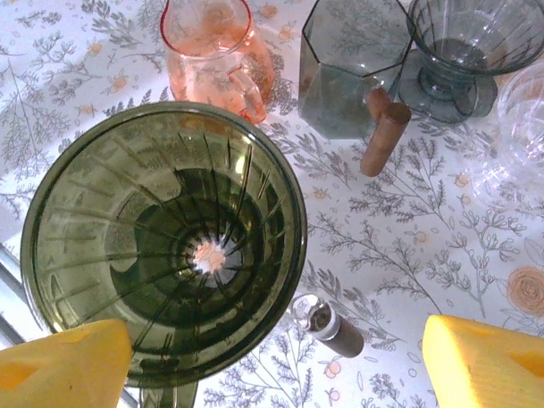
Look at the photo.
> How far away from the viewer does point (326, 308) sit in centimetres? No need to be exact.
approximately 19 cm
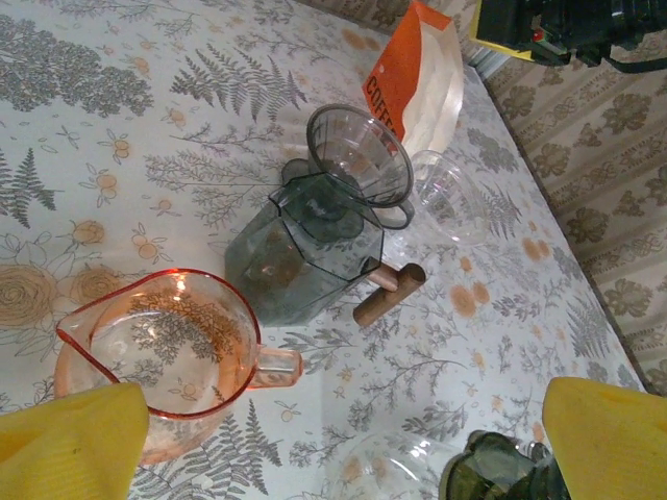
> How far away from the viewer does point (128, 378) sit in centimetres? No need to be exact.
approximately 25 cm
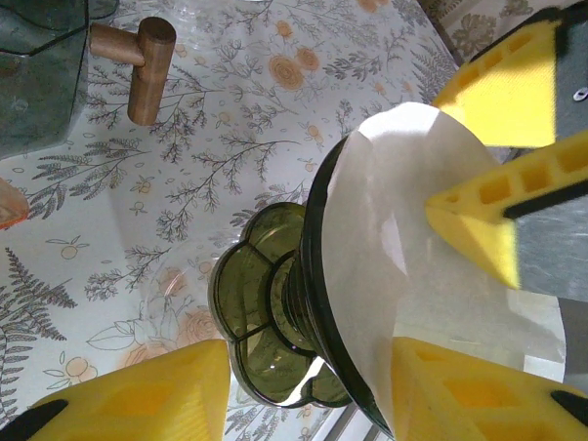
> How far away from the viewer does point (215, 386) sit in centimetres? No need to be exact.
approximately 8 cm
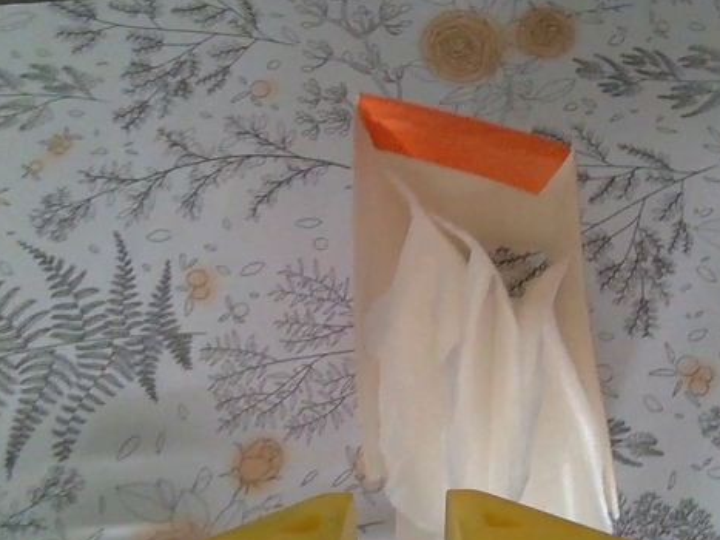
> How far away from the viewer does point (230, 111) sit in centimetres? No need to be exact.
approximately 29 cm
